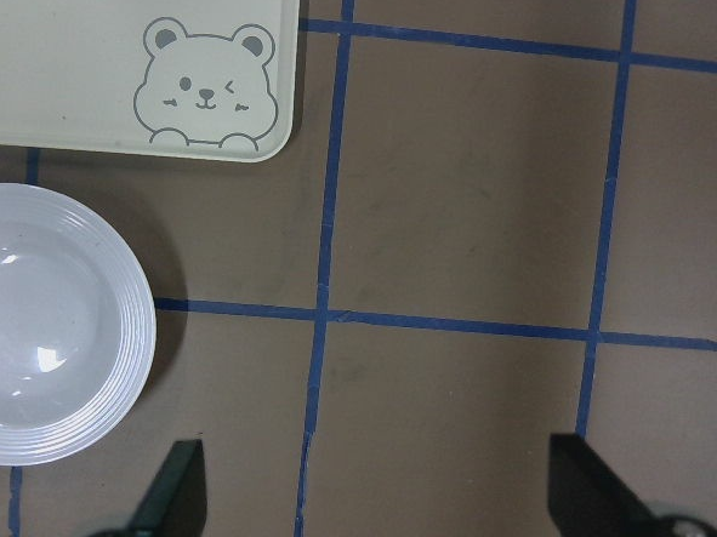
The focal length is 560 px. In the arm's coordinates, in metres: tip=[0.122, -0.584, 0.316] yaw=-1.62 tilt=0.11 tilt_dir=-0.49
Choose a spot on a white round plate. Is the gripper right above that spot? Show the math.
White round plate: pixel (50, 318)
Going straight down, the gripper lands at: (329, 310)
Gap right in the picture ≈ -0.230 m
Gap up in the picture ≈ 0.000 m
Picture right, in the arm's axes = (cos(yaw), sin(yaw)) = (cos(-1.62), sin(-1.62)) = (-0.049, -0.999)
Picture up, in the arm's axes = (-sin(yaw), cos(yaw)) = (0.999, -0.049)
Move = gap right * picture right + gap up * picture up = -0.230 * (-0.049, -0.999) + 0.000 * (0.999, -0.049) = (0.011, 0.230) m
New position = tip + move = (0.122, -0.584) + (0.011, 0.230) = (0.133, -0.354) m
Length of the move = sqrt(0.011^2 + 0.230^2) = 0.230 m
Lined up (within 0.02 m)? 0.230 >= 0.02, so no
